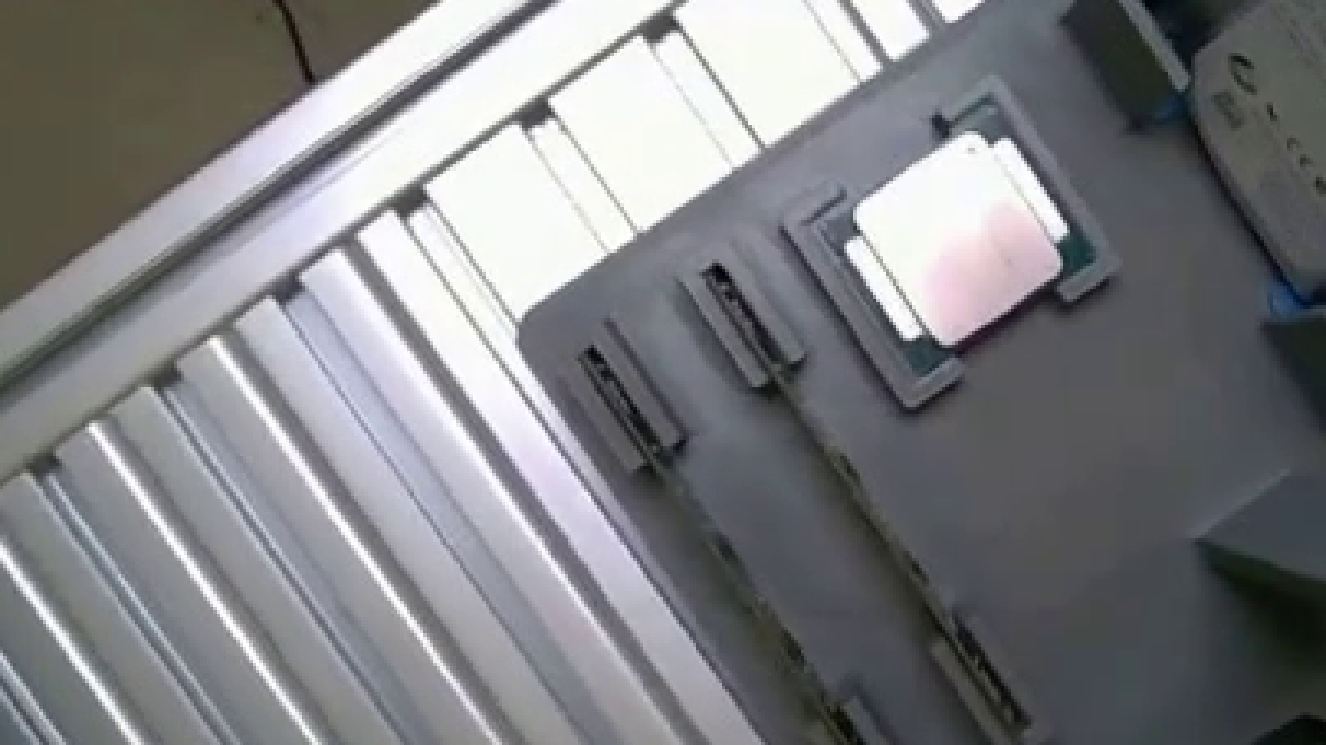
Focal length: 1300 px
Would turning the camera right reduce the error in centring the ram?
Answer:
yes
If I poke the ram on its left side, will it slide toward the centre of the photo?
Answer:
no
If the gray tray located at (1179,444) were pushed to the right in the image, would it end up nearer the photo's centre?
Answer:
no
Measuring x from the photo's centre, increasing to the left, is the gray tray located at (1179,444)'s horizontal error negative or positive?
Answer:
negative
